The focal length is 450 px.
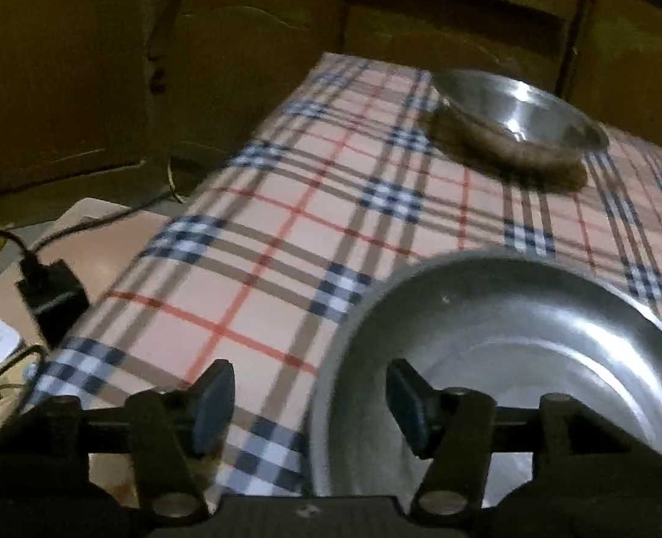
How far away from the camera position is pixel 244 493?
0.452 ft

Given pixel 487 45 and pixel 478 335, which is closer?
pixel 478 335

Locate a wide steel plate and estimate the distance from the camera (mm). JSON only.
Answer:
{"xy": [526, 355], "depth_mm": 201}

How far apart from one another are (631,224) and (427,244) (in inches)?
8.04

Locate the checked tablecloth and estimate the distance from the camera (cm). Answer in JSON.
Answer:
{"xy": [289, 215], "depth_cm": 25.4}

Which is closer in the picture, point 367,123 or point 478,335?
point 478,335

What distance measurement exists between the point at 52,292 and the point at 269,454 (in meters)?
0.17

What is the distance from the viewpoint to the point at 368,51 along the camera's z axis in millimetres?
684

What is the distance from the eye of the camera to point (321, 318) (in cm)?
20.5

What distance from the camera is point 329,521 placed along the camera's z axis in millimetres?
57

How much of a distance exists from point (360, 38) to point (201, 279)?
0.61 m

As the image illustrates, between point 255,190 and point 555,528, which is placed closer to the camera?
point 555,528

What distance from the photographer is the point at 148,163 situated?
0.92 meters

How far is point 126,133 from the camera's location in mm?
850

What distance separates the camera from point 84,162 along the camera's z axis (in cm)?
84.2

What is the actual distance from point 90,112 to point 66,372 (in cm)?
81.1

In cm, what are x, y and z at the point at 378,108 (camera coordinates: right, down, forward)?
(4.5, -14.9, 40.2)

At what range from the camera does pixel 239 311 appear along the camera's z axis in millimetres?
195

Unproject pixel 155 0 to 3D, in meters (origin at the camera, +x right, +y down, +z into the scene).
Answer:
(-0.328, -0.511, 0.708)

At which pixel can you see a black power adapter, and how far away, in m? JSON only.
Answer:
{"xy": [52, 297], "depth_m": 0.226}
